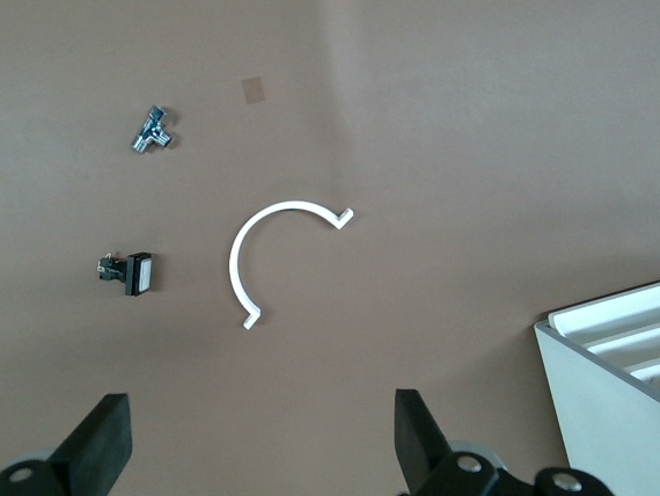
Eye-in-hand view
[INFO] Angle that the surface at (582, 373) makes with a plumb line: 4°
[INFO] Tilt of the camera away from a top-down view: 11°
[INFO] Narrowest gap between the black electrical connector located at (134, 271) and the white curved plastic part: 10.0cm
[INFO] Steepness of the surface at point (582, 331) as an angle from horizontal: 5°
